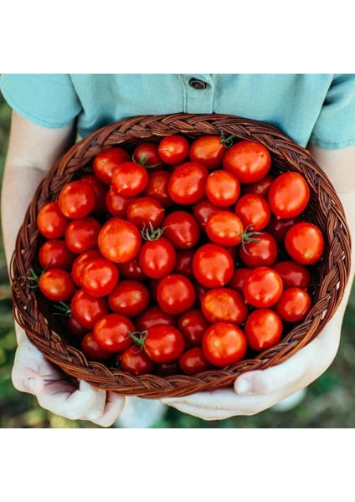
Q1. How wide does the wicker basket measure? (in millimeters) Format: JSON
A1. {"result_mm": 278}

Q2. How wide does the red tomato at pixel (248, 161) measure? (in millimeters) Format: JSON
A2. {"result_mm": 39}

